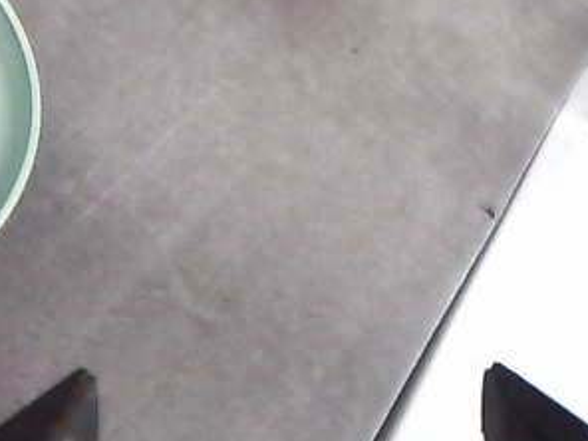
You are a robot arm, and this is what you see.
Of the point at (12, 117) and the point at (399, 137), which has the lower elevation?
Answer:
The point at (399, 137)
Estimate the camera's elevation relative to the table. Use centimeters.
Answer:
About 31.7 cm
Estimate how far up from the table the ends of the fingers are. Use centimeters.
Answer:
About 20.7 cm
